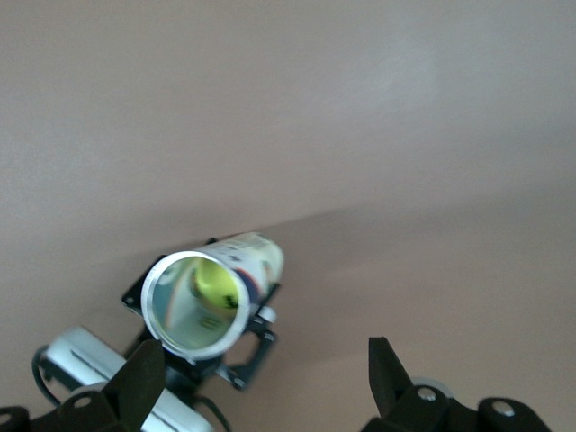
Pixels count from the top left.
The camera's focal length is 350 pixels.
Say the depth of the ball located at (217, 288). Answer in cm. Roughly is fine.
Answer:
About 29 centimetres
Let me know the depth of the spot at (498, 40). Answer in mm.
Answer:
About 411 millimetres
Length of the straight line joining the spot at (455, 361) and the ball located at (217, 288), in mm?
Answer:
About 382 millimetres
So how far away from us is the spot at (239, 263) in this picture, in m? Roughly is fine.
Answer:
About 0.26 metres
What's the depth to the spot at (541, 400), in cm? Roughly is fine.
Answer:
About 50 centimetres
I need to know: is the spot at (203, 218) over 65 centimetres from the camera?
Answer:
No
